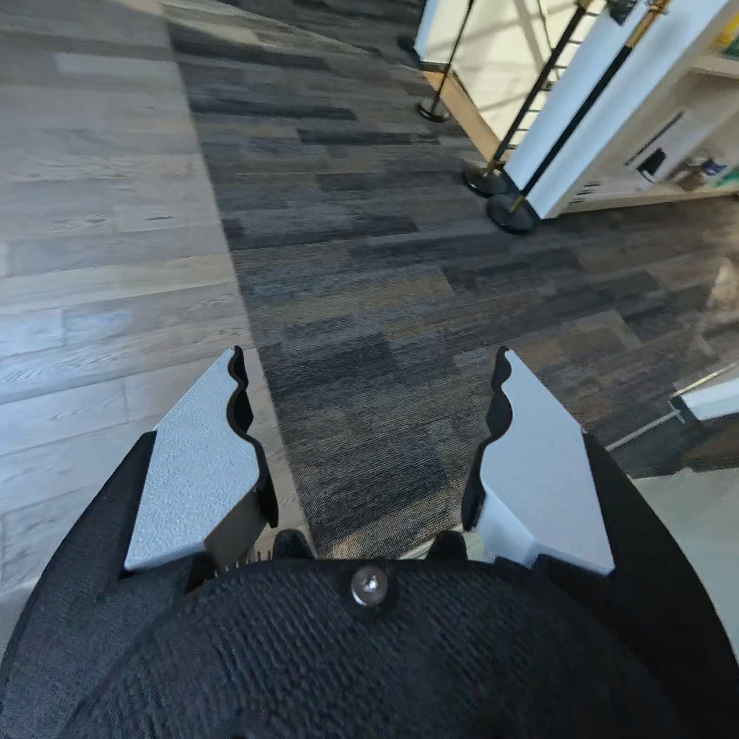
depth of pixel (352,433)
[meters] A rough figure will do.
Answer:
1.18 m.
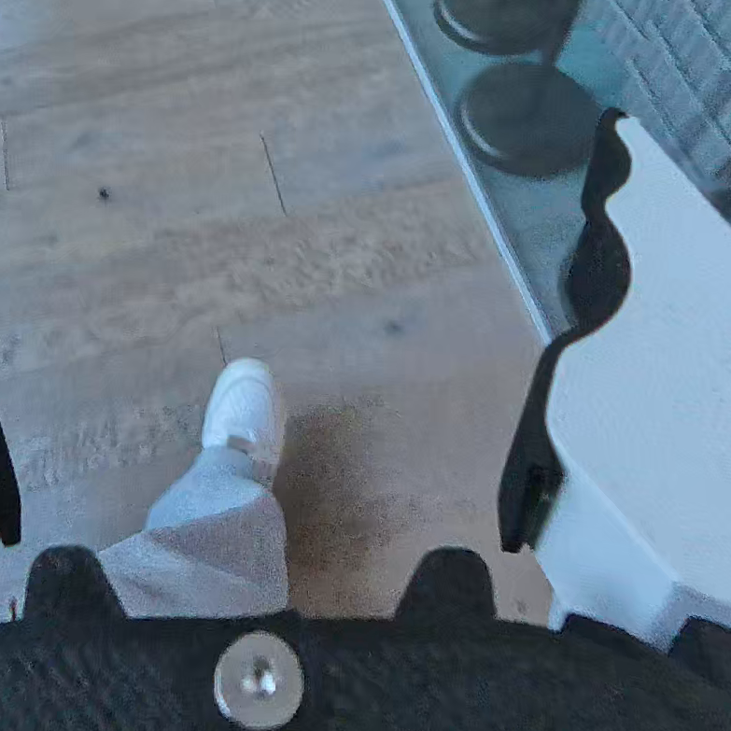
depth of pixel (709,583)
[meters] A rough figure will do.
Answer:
0.07 m.
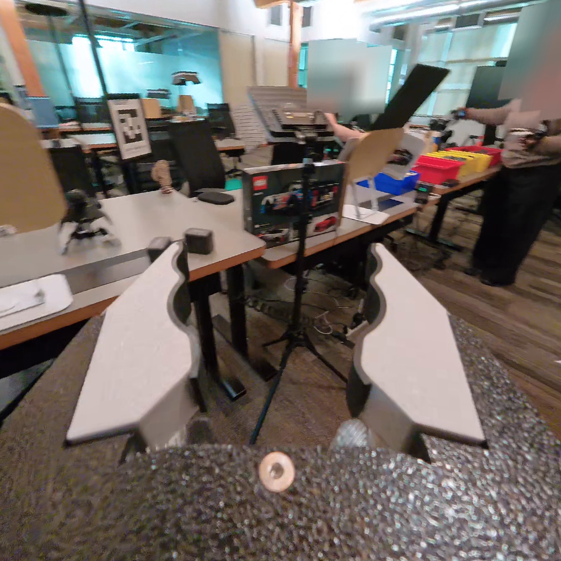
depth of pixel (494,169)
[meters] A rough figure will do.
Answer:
2.08 m.
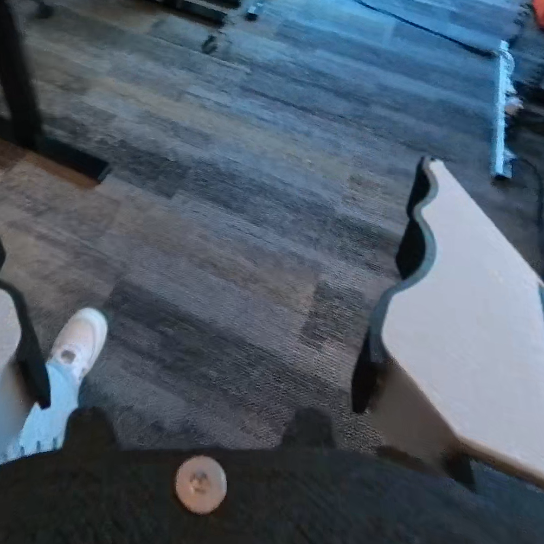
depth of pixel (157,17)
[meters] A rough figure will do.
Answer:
1.75 m.
